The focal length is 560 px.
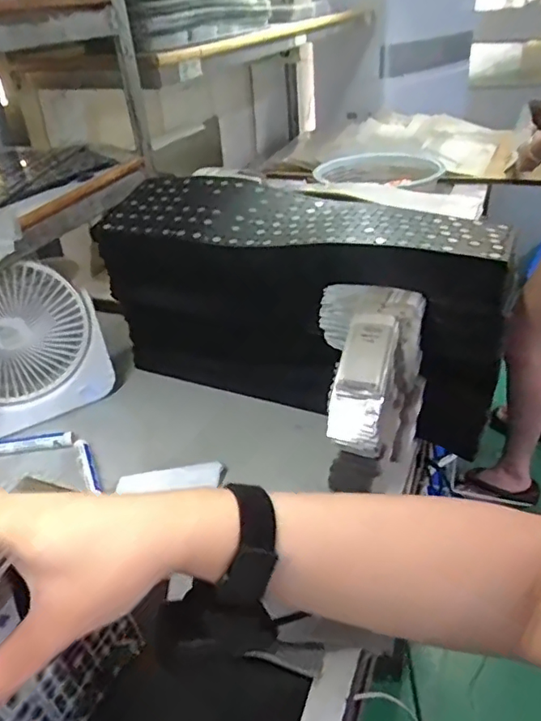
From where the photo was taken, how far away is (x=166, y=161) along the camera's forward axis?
1525 mm

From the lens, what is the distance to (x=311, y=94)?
2.006 meters

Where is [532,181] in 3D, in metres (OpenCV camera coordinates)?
(0.730, -0.497, 1.566)

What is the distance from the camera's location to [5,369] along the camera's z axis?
2.124 feet

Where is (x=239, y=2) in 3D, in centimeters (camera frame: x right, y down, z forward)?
(-5.2, -59.2, 93.1)

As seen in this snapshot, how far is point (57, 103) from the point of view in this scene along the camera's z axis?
98.0 centimetres

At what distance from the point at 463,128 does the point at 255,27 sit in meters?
1.283

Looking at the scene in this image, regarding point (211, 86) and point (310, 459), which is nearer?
point (310, 459)

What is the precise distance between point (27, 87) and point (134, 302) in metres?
0.377

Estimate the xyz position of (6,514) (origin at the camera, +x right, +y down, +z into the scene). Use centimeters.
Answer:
(-13.3, 7.8, 28.4)

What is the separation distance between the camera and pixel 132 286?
0.691m

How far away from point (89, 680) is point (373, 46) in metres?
1.874

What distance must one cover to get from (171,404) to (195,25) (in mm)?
558

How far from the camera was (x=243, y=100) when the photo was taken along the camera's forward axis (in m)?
1.545

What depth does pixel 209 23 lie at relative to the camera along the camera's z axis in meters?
0.858

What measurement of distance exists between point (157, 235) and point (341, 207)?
0.201m

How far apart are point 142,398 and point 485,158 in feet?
4.827

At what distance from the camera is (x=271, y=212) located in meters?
0.604

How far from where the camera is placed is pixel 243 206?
0.619 metres

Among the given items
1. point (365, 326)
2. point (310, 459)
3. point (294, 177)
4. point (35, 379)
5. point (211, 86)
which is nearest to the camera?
point (365, 326)

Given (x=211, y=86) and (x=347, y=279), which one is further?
(x=211, y=86)

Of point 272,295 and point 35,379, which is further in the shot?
point 35,379

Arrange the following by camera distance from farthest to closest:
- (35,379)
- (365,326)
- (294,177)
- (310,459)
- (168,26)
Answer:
1. (294,177)
2. (168,26)
3. (35,379)
4. (310,459)
5. (365,326)
